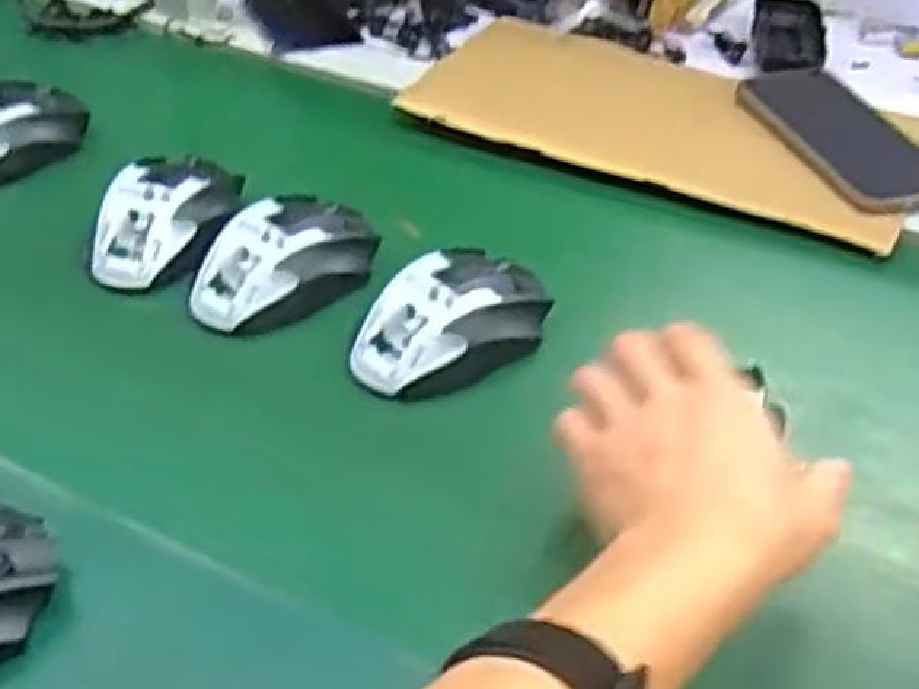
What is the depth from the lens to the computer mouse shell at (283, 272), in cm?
65.1
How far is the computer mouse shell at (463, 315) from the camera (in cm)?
60.6
